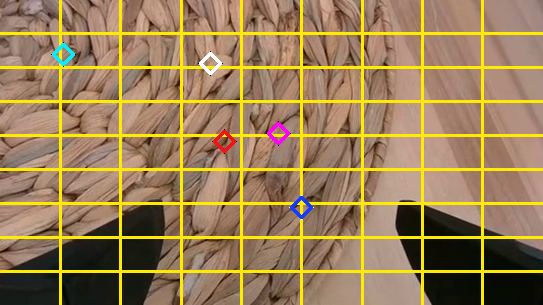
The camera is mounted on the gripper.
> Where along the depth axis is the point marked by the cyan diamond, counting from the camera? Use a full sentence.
The picture puts the point marked by the cyan diamond at a depth of 15.0 centimeters.
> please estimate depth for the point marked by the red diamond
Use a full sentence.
The distance between the lens and the point marked by the red diamond is 14.5 centimeters.
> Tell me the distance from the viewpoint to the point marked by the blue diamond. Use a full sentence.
The camera is separated from the point marked by the blue diamond by 14.0 centimeters.
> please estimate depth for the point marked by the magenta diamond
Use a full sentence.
Seen from the camera, the point marked by the magenta diamond lies at a depth of 14.8 centimeters.
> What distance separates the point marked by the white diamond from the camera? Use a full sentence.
The picture puts the point marked by the white diamond at a depth of 15.6 centimeters.
